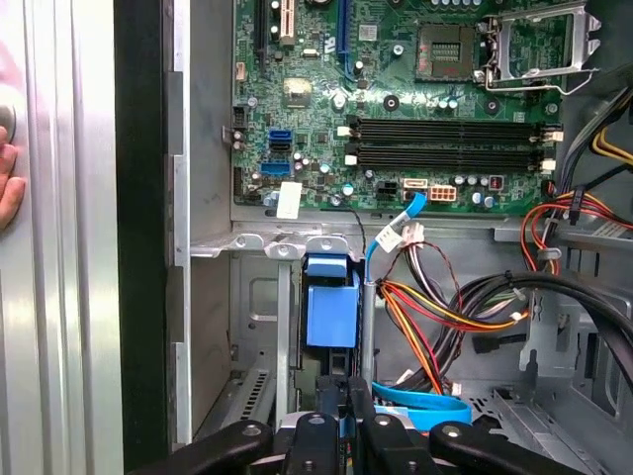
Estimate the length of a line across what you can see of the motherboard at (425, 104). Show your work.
Real size ≈ 24.2 cm
Edges: (233, 101), (559, 107)
Size in pixels = √((559 - 233)² + (107 - 101)²) = 326 px
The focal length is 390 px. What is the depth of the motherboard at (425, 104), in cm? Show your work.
Distance from the camera = focal length · real size / size in pixels = 390 · 24.2 / 326 = 29.0 cm
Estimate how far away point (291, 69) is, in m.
0.29
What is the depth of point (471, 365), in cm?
32.4
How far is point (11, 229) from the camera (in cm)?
33.3
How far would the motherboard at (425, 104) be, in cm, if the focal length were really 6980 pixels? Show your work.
Distance from the camera = focal length · real size / size in pixels = 6980 · 24.2 / 326 = 518.1 cm
